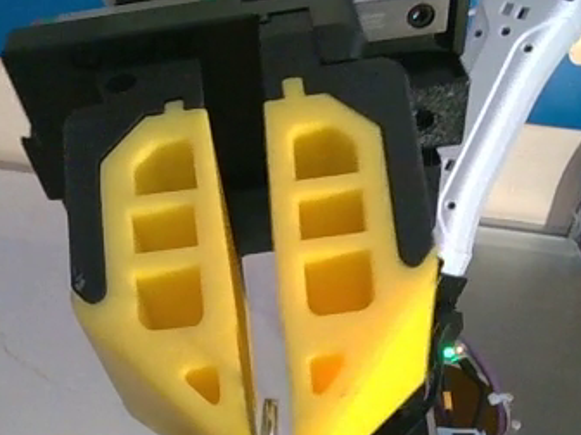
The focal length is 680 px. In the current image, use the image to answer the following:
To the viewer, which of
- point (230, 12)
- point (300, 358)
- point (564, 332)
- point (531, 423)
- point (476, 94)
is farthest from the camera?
point (564, 332)

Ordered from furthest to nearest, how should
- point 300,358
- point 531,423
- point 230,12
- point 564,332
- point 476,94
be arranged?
point 564,332 > point 531,423 > point 476,94 > point 230,12 > point 300,358

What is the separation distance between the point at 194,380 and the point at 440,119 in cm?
8.7

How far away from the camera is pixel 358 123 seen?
4.65 inches

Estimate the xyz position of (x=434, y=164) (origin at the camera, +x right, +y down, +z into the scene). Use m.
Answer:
(0.034, -0.012, 0.165)

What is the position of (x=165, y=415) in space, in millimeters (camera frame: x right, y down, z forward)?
(-19, 31, 103)

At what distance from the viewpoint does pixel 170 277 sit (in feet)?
0.35

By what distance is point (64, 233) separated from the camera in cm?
69.8

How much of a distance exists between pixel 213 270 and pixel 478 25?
1.257ft

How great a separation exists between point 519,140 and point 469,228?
358mm

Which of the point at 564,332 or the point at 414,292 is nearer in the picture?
the point at 414,292

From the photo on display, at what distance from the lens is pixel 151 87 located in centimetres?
12.8

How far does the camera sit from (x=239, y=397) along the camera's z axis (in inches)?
3.94

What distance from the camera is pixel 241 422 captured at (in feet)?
0.32

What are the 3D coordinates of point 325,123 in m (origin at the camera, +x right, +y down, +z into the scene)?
(0.006, -0.016, 0.118)

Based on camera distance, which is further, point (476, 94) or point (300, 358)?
point (476, 94)

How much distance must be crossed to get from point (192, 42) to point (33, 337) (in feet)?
1.63

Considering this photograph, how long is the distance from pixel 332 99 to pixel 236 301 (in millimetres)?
39

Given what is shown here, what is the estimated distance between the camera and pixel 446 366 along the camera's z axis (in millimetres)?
591

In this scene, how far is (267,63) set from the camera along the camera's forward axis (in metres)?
0.12

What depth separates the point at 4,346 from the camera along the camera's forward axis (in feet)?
1.81

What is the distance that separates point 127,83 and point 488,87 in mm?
340
